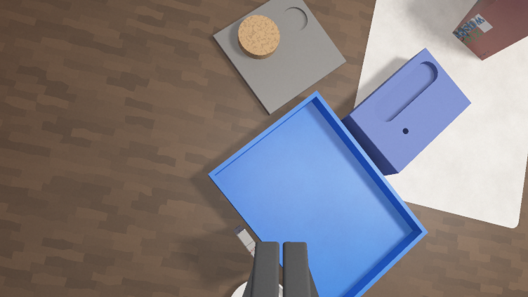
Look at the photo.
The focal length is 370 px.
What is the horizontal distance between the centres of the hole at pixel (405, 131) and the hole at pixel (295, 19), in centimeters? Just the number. 19.6
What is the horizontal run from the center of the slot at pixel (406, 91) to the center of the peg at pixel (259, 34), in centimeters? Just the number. 19.2
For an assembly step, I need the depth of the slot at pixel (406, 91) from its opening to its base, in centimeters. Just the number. 0.9
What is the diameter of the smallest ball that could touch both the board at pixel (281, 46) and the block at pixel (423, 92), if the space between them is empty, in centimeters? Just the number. 5.3
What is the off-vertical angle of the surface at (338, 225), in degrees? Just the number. 90
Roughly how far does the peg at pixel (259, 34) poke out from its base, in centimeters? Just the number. 1.3
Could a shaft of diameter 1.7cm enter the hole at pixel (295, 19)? yes
